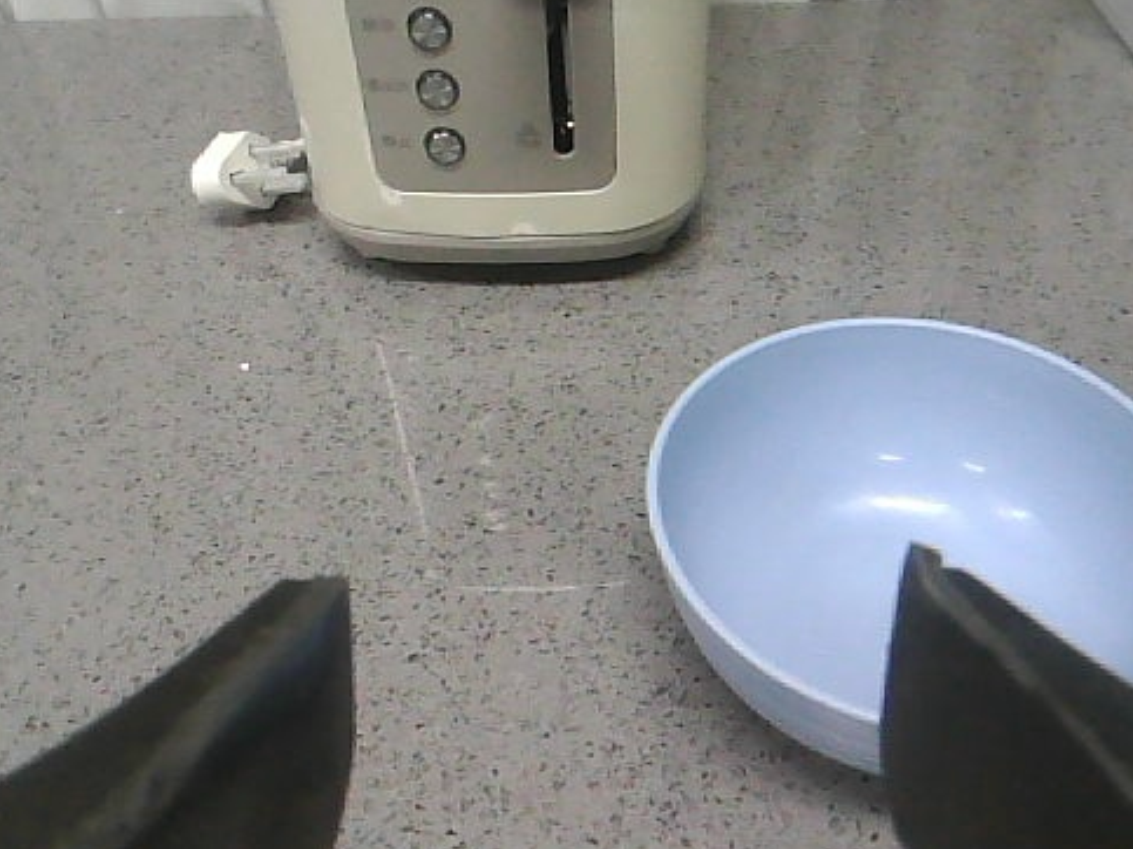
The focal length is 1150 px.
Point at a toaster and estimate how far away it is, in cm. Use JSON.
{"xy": [477, 55], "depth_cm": 36.6}
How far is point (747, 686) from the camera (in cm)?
25.3
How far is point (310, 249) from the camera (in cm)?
45.4
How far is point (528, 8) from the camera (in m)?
0.35
